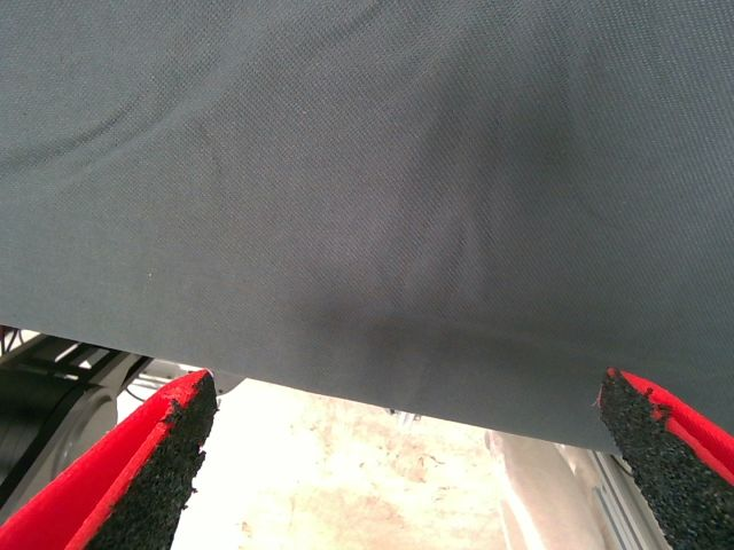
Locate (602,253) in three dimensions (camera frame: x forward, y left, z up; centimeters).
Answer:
(14.6, -7.7, 1.0)

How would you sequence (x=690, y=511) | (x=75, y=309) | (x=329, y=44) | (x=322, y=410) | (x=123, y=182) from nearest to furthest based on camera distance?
(x=690, y=511) → (x=329, y=44) → (x=123, y=182) → (x=75, y=309) → (x=322, y=410)

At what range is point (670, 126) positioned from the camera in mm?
126

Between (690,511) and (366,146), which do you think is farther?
(366,146)

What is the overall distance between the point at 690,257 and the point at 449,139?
93 mm

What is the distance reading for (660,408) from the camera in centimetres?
8.0

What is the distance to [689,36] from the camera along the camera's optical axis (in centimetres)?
11.4

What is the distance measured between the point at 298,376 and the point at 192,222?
0.233ft

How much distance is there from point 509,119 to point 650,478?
9.5cm

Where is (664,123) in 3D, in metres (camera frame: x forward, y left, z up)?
(0.125, -0.084, 0.046)

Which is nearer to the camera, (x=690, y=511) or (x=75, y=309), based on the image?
(x=690, y=511)

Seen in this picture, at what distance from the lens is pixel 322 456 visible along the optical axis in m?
1.596

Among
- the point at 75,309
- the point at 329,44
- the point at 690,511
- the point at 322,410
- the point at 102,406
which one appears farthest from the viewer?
the point at 322,410

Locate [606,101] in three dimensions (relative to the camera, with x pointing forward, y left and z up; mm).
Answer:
(122, -66, 51)

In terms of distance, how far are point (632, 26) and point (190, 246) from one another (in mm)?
143

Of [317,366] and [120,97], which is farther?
[317,366]

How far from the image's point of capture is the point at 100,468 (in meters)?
0.067

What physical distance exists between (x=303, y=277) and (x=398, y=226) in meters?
0.037

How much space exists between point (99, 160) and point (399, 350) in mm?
118

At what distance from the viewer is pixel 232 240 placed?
14.6 cm

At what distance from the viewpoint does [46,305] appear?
16.1cm

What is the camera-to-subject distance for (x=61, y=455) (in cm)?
40.3

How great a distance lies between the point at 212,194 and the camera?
0.454 feet
